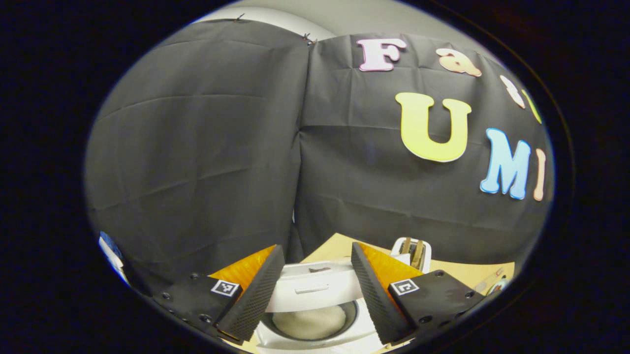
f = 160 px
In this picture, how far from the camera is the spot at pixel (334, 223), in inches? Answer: 33.0 inches.
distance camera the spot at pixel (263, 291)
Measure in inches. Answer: 3.0 inches.
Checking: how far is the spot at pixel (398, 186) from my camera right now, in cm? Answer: 59.4 centimeters.
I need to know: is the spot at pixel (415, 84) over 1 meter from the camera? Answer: No.
